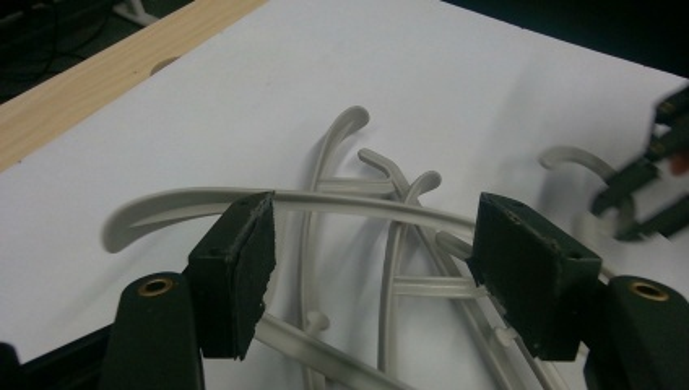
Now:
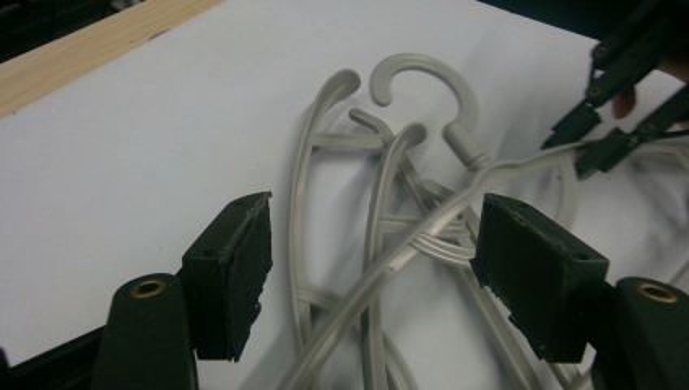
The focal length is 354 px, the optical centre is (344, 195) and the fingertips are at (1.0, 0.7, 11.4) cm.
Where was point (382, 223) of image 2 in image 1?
[398, 285]
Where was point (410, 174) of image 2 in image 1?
[426, 228]
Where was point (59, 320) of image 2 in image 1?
out of view
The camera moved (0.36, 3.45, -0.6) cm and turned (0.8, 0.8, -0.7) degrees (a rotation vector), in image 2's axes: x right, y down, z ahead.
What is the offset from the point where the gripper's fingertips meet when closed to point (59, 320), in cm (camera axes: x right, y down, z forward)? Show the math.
Same point in image 1: out of view, so can't triangulate
Estimated depth ≈ 16.9 cm
Right of the camera ≈ -13.8 cm
Down from the camera ≈ 6.1 cm
From the fingertips = (right, down, depth) − fingertips = (-13.8, 6.1, 16.9) − (1.0, 0.7, 11.4) = (-14.8, 5.4, 5.5) cm
Between the fingers? no
